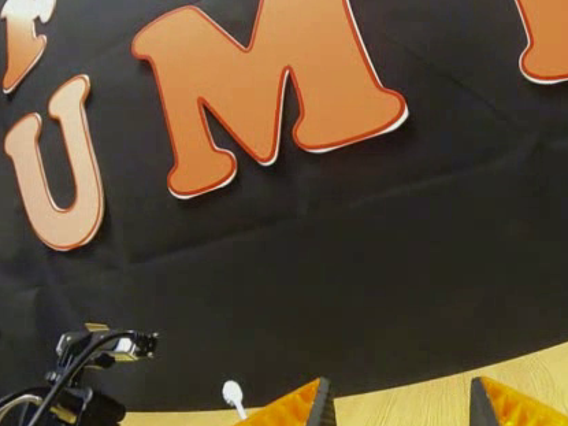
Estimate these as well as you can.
Estimate how far from the lens pixel (81,141) is. (in mm) Tell me briefly.
The camera is 716 millimeters from pixel (81,141).
Would pixel (453,10) be farther from the viewpoint than pixel (559,402)? (Y/N)
Y.
What is the depth value of pixel (203,244)? (in mm) Tell me briefly.
About 648 millimeters.
Along the viewing direction, how far away is pixel (184,196)? (in mm) Tell me briefly.
643 millimeters.
Pixel (351,288) vs pixel (363,419): is the first one farther from the camera? (Y/N)
Y.
